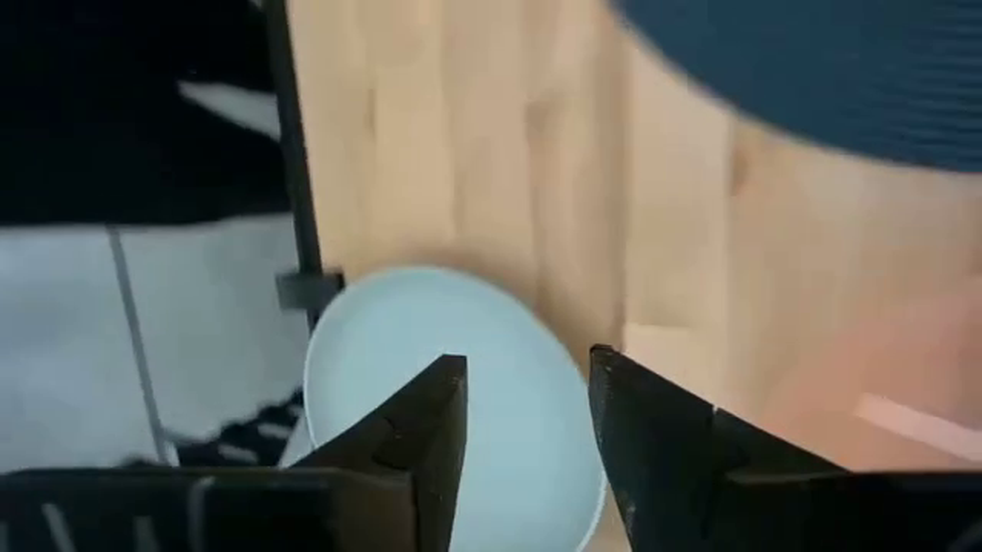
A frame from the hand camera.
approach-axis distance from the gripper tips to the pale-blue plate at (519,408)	144 millimetres
